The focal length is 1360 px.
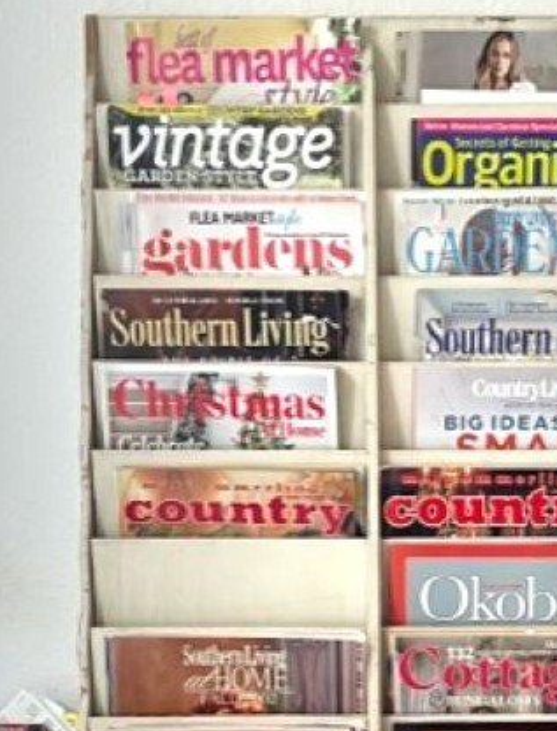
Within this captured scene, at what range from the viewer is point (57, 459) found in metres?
1.49

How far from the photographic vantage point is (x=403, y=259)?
1.34 m

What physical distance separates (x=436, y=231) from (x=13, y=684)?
0.70 m

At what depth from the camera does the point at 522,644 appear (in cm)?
130

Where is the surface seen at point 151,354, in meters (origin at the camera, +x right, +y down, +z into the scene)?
(-0.12, -0.01, 1.34)

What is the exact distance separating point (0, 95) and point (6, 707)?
2.19ft

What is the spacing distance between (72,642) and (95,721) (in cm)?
25

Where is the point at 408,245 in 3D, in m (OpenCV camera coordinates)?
(0.13, -0.12, 1.34)

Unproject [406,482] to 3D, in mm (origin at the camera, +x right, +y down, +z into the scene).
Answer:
(124, 113, 1310)

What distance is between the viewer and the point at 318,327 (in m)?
1.32

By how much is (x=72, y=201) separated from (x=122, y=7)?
0.66ft

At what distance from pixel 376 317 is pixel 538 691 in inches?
15.6

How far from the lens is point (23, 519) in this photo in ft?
4.92

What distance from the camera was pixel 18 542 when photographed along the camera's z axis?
4.94 ft

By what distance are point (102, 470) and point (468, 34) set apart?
1.83 ft

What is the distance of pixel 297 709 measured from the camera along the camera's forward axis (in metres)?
1.31

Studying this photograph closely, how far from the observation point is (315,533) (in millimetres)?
1325

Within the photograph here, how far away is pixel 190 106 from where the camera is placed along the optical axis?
1355 millimetres
